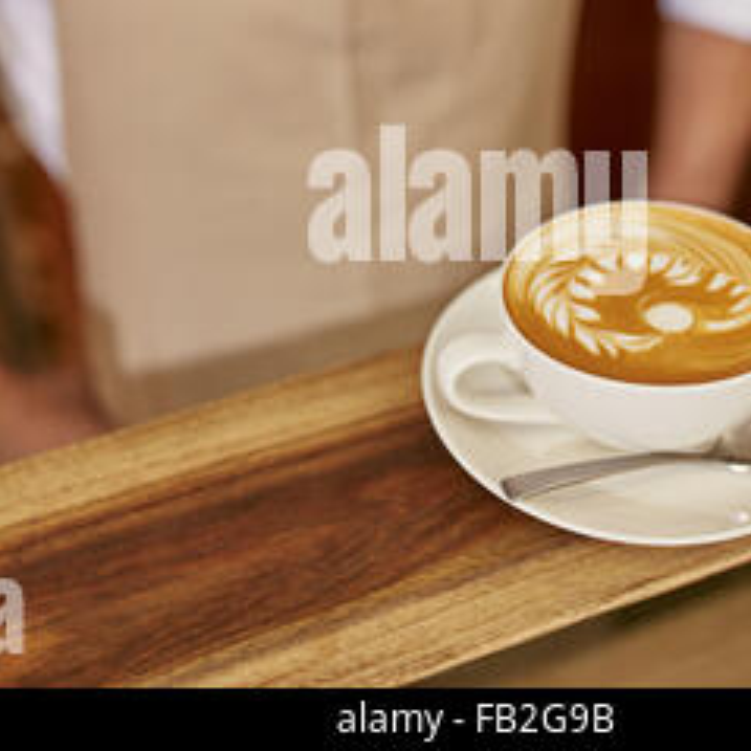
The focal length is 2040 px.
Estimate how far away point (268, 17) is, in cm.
97.0
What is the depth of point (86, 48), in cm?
96.8
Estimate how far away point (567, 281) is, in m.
0.74
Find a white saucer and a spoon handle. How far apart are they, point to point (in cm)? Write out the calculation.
White saucer: at (664, 485), depth ≈ 71.8 cm
Spoon handle: at (576, 472), depth ≈ 71.2 cm
Difference across the image ≈ 3.2 cm
Depth difference = 71.8 - 71.2 = 0.6 cm
Total distance = √(difference across the image² + depth difference²) = √(3.2² + 0.6²) = 3.3 cm
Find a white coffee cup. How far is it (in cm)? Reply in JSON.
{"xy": [611, 394], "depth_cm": 69.1}
